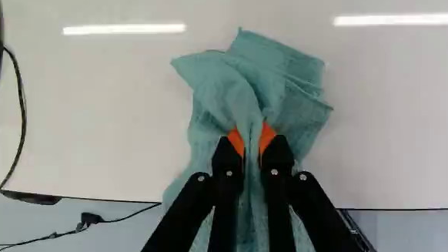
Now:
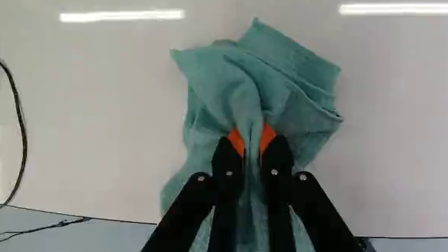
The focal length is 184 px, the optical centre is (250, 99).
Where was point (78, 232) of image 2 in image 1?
[71, 244]
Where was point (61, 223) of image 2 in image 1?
[54, 235]
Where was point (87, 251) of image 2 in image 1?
out of view
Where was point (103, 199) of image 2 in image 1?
[97, 178]
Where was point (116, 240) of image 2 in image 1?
out of view
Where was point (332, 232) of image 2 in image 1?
on the gripper
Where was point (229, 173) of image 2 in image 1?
on the gripper
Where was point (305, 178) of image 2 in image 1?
on the gripper
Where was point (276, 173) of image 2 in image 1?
on the gripper
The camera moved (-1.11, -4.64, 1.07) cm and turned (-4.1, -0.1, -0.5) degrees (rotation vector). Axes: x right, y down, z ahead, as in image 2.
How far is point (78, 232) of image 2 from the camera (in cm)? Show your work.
Same point in image 1: (71, 244)
Lens distortion: too large to triangulate
Depth by eye ≈ 115.4 cm
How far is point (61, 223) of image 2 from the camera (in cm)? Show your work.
Same point in image 1: (54, 235)
Lens distortion: too large to triangulate
Depth by eye ≈ 116.5 cm
